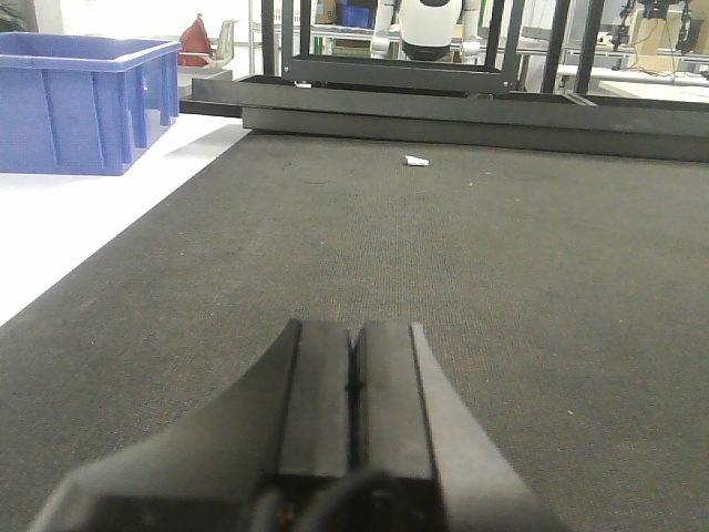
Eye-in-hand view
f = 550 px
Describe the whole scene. A robot's gripper points out over a wide, dark grey surface that is empty apart from a small white object near its far side. A blue plastic bin stands on a white surface to the left. In the background are a black metal frame, part of a white robot, and some cluttered tables.
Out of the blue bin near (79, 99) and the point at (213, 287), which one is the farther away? The blue bin near (79, 99)
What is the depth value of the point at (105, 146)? Around 0.800 m
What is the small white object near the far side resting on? It is resting on the dark grey mat-like surface.
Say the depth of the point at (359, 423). Around 0.082 m
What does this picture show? It shows a view past a gripper across a mostly bare dark grey surface, with a blue bin to the left and a black frame and a white robot in the background.
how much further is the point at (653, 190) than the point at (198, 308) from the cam Around 0.365 m
